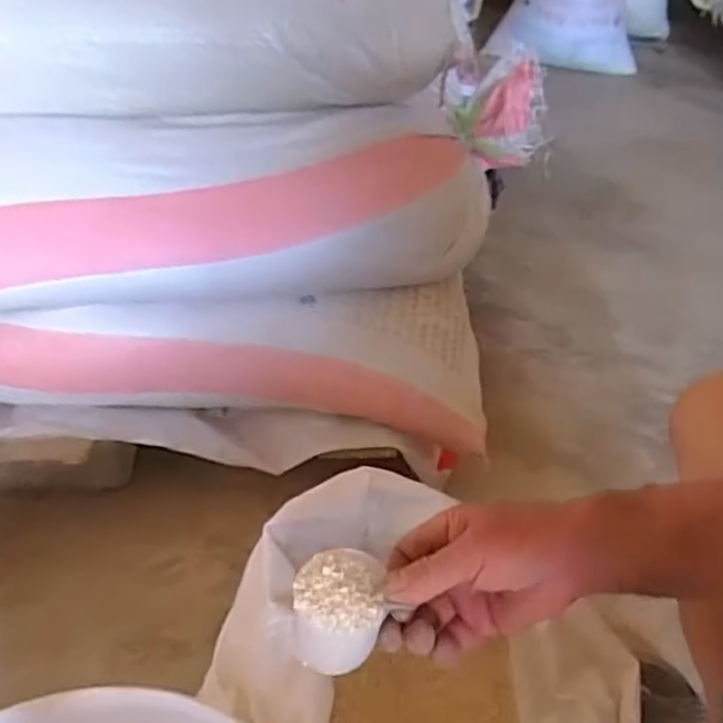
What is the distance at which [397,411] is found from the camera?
2.914 ft

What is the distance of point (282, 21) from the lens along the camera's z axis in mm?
780

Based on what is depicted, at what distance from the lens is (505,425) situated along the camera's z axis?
1.06 metres

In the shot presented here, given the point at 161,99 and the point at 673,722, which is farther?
the point at 161,99

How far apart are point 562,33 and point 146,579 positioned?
231.3 cm

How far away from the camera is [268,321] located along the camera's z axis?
868 mm

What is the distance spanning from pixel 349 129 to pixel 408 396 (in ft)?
1.14

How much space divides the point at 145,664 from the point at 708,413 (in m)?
0.65

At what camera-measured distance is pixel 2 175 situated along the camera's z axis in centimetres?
85.0

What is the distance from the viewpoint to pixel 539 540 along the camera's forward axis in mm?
402

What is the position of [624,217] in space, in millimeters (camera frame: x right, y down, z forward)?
(658, -359, 1606)

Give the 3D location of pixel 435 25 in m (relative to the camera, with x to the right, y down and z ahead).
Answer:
(0.083, -0.373, 0.729)

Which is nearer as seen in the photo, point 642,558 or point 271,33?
point 642,558

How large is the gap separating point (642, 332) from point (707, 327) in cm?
13.7

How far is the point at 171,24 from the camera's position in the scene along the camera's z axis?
2.658ft

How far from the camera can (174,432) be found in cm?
91.8

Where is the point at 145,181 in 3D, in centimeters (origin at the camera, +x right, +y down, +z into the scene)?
(-25.2, -21.7, 84.6)

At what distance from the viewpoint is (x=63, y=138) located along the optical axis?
85.8cm

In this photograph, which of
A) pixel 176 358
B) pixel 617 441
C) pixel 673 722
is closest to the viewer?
pixel 673 722

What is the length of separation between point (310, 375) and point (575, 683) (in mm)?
471

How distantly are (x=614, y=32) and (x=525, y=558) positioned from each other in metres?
2.60

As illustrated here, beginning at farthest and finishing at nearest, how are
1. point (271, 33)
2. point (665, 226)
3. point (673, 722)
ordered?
1. point (665, 226)
2. point (271, 33)
3. point (673, 722)

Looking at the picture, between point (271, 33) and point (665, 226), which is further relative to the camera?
point (665, 226)
